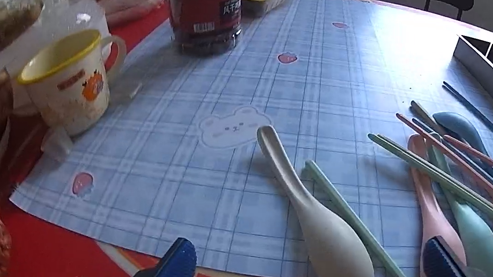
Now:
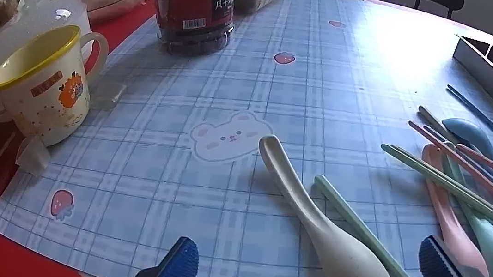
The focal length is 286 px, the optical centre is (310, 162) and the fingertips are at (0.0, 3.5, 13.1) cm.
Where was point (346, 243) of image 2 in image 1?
[327, 218]
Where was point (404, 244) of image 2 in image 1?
[385, 224]
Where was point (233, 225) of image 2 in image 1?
[231, 201]
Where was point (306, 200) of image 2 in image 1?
[296, 181]
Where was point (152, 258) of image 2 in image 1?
[159, 227]
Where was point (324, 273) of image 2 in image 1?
[306, 245]
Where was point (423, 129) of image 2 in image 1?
[411, 122]
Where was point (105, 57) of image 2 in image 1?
[123, 57]
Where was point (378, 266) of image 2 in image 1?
[355, 240]
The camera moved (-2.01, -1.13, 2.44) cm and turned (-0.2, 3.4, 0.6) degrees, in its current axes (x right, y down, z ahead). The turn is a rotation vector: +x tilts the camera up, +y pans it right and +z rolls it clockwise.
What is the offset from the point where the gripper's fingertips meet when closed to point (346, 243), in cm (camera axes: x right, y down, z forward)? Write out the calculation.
Match in image 1: (327, 218)
Lens distortion: small
Corrected for the turn = (327, 218) rotated by (0.2, -3.4, -0.6) degrees = (311, 217)
Shift in x = 311 - 346 = -35 px
Pixels from centre = 311 - 310 = 1 px
Depth = (focal length * move right - pixels from centre * move ahead) / shift = (286 * (-2.01) - 1 * 2.44) / (-35) = (-574.86 - 2.44) / (-35) = -577.3 / (-35) = 16.5 cm
Right of the camera: about 2.2 cm
Down from the camera: about 4.8 cm
From the fingertips = (right, down, depth) - fingertips = (2.2, 4.8, 16.5) - (0.0, 3.5, 13.1) = (2.2, 1.3, 3.4) cm
Is that point where the fingertips would close? no
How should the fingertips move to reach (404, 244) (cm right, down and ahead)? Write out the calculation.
Match in image 1: (385, 224)
Lens distortion: too large to triangulate
Depth by eye: about 17.8 cm
Right of the camera: about 6.4 cm
Down from the camera: about 5.5 cm
From the fingertips = (right, down, depth) - fingertips = (6.4, 5.5, 17.8) - (0.0, 3.5, 13.1) = (6.4, 2.0, 4.7) cm
Is that point where the fingertips would close? no
